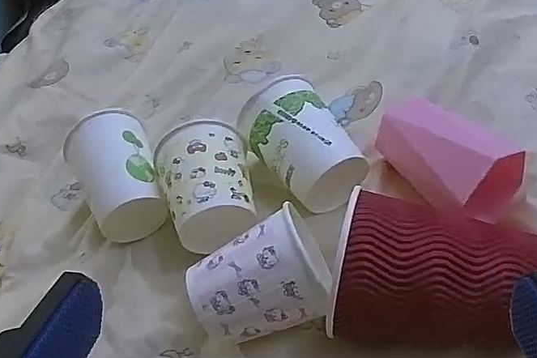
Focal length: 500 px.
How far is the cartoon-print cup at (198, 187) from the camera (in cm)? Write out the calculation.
Physical size ≈ 5.7 cm
Opposite edges: (167, 198), (247, 171)
Size in pixels = √((247 - 167)² + (198 - 171)²) = 84 px
Distance = focal length · physical size / size in pixels = 500 · 5.7 / 84 = 33.9 cm
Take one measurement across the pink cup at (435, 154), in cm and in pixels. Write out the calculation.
Physical size ≈ 10.9 cm
Opposite edges: (378, 128), (517, 193)
Size in pixels = √((517 - 378)² + (193 - 128)²) = 153 px
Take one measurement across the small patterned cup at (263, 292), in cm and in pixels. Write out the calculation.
Physical size ≈ 5.9 cm
Opposite edges: (233, 239), (285, 330)
Size in pixels = √((285 - 233)² + (330 - 239)²) = 105 px
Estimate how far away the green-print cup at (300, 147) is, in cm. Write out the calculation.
Physical size ≈ 5.9 cm
Opposite edges: (269, 172), (336, 120)
Size in pixels = √((336 - 269)² + (172 - 120)²) = 85 px
Distance = focal length · physical size / size in pixels = 500 · 5.9 / 85 = 34.7 cm
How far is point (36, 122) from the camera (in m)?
0.442
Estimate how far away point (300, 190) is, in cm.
33.3
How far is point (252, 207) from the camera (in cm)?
32.3
